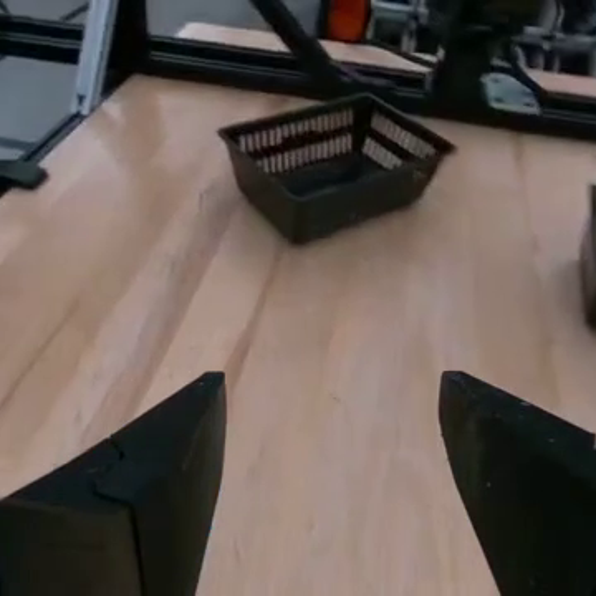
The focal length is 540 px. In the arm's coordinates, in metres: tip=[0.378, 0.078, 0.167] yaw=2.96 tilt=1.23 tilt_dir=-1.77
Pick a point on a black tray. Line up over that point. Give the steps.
Black tray: at (335, 159)
Where the gripper would land: below the image
Gap right in the image ≈ 0.041 m
Gap up in the image ≈ 0.379 m
Image right, in the arm's axes = (cos(yaw), sin(yaw)) = (cos(2.96), sin(2.96)) = (-0.984, 0.181)
Image up, in the arm's axes = (-sin(yaw), cos(yaw)) = (-0.181, -0.984)
Move = gap right × image right + gap up × image up = 0.041 × (-0.984, 0.181) + 0.379 × (-0.181, -0.984) = (-0.109, -0.366) m
Goal = tip + move = (0.378, 0.078) + (-0.109, -0.366) = (0.269, -0.288) m
Length of the move = √((-0.109)² + (-0.366)²) = 0.382 m
Lined up before the move (within 0.02 m)? 0.382 ≥ 0.02, so no
